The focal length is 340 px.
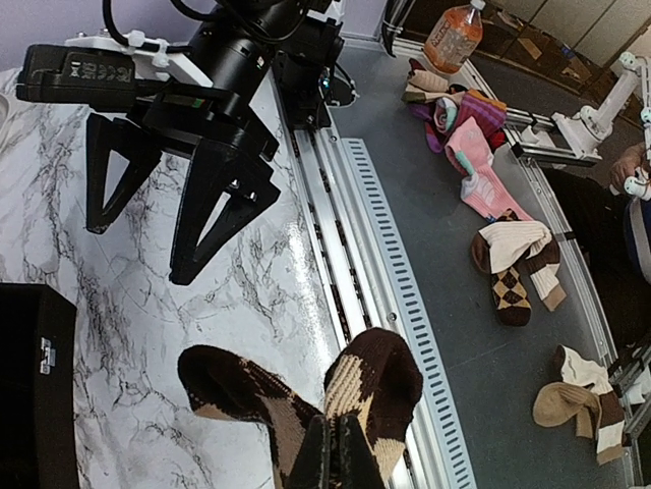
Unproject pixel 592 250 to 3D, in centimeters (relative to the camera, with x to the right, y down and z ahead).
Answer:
(61.3, -0.4, 64.9)

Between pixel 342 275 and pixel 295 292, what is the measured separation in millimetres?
64

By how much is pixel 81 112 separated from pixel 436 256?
1.878 feet

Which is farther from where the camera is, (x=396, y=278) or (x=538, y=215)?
(x=538, y=215)

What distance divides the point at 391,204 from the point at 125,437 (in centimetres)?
44.1

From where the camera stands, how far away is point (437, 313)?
1.412 ft

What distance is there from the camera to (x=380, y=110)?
1.863 ft

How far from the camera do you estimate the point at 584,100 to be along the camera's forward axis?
10.651ft

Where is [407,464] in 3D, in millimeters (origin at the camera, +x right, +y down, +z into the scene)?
(87, 243, 337)

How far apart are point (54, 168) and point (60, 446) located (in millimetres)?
345

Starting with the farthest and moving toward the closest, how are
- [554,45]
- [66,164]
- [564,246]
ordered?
[554,45] > [564,246] > [66,164]

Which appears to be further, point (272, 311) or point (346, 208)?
point (346, 208)

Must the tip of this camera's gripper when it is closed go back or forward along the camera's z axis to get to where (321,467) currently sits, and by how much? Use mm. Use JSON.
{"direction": "back", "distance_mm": 27}

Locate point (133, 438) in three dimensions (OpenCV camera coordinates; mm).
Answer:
(-197, 186, 268)

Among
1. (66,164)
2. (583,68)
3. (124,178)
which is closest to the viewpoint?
(124,178)

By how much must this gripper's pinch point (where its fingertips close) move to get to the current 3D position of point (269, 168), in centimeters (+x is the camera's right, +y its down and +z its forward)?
(-3.5, -9.8, 8.8)

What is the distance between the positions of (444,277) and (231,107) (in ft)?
1.250

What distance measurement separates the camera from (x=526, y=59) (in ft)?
9.047

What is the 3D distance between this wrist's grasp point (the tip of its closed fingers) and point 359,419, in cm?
0.8

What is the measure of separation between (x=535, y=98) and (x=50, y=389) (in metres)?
3.533

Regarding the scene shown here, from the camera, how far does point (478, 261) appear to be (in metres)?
0.478

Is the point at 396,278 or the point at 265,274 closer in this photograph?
the point at 265,274

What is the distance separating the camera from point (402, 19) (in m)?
0.635

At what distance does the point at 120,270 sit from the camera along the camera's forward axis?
33.3 centimetres

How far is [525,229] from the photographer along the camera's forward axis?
1.572ft

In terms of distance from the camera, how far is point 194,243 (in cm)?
16.5

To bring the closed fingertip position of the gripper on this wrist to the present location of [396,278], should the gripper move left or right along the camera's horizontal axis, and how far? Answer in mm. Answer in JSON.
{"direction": "right", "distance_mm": 81}
